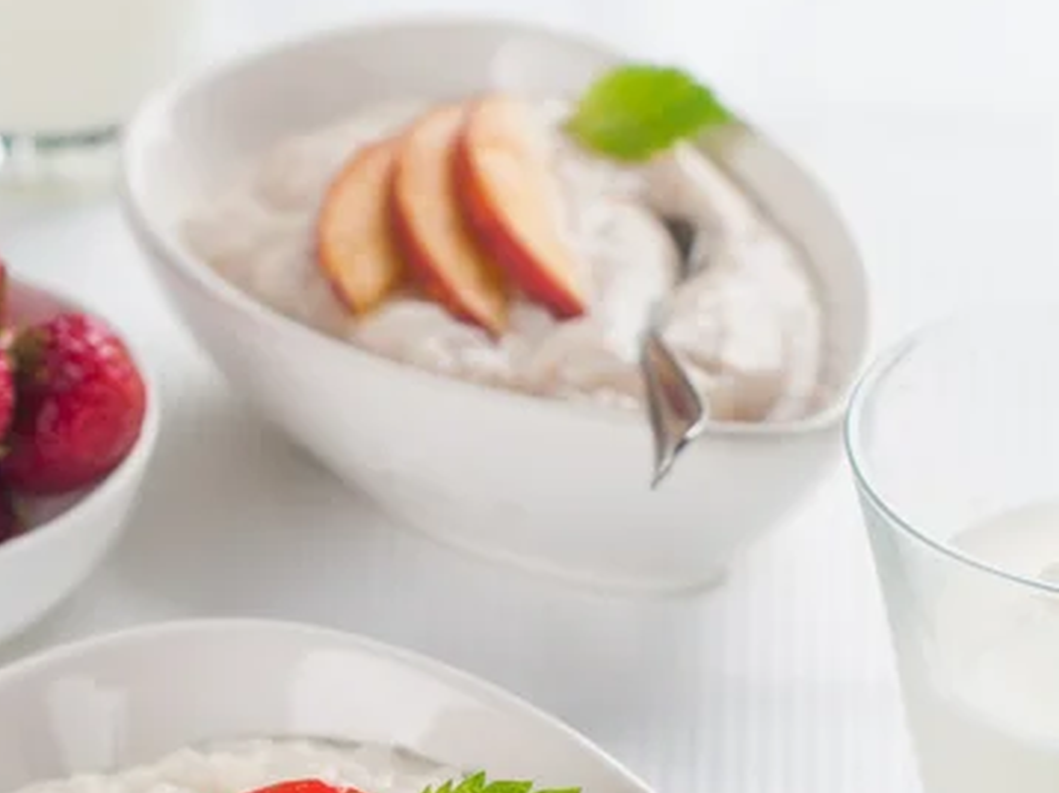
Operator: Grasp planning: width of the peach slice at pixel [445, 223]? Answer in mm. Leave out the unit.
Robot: 14
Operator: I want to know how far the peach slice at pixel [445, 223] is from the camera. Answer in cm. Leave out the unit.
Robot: 79.8
